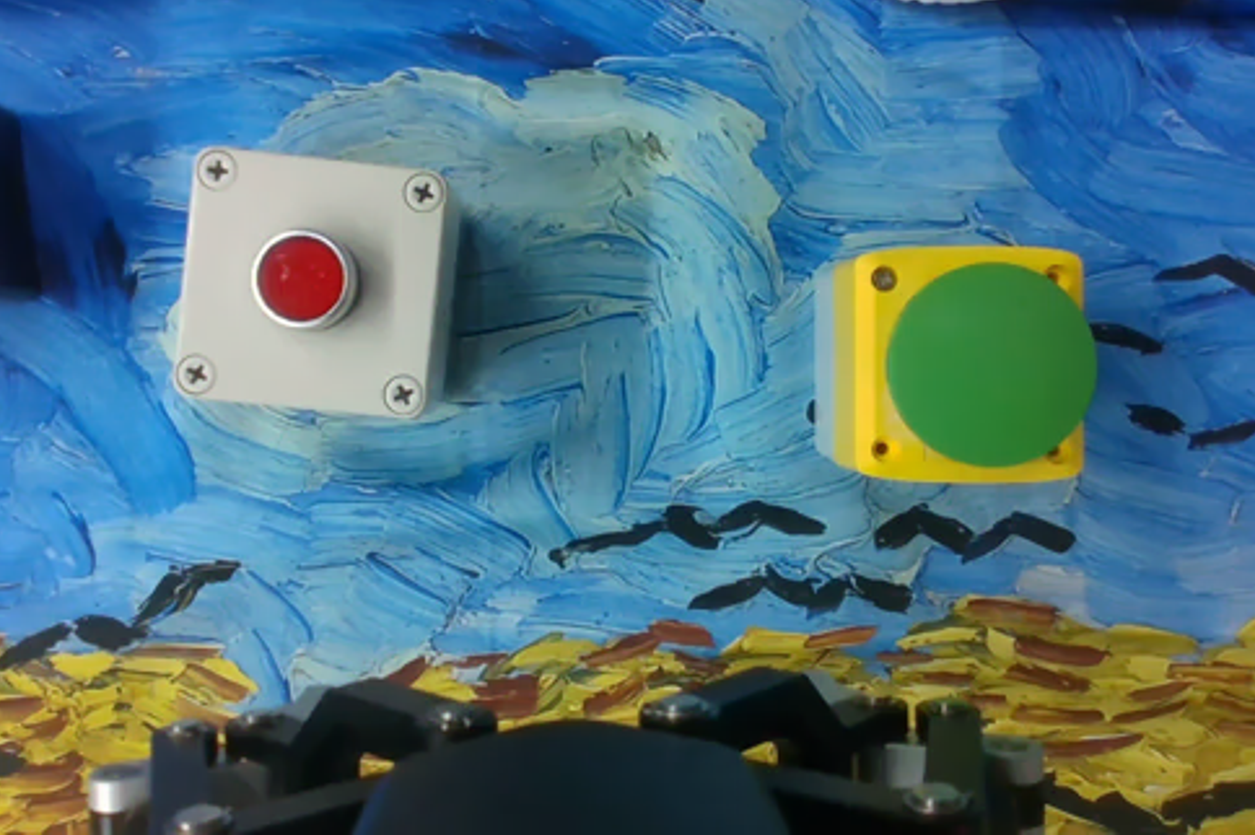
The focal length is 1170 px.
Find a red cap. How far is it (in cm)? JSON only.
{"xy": [315, 283], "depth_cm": 32.9}
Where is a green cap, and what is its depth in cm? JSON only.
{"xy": [984, 361], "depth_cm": 34.2}
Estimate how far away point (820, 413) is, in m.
0.419
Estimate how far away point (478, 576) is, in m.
0.423
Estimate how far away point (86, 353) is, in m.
0.422
